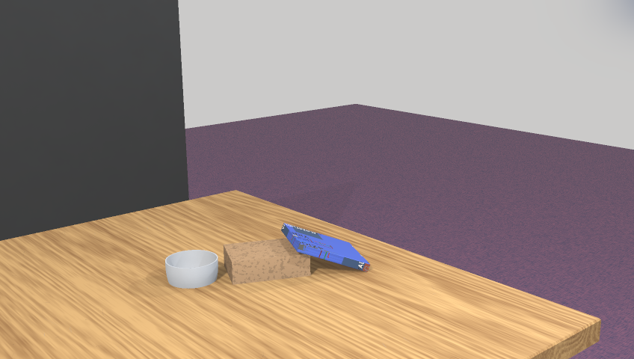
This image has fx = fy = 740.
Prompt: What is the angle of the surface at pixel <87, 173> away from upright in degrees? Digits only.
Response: 0

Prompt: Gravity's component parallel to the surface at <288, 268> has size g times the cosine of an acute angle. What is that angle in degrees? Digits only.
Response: 0

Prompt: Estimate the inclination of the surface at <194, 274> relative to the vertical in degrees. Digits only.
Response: 2

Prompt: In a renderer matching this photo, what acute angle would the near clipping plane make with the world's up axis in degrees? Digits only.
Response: 15

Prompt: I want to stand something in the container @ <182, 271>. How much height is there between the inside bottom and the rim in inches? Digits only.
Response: 1

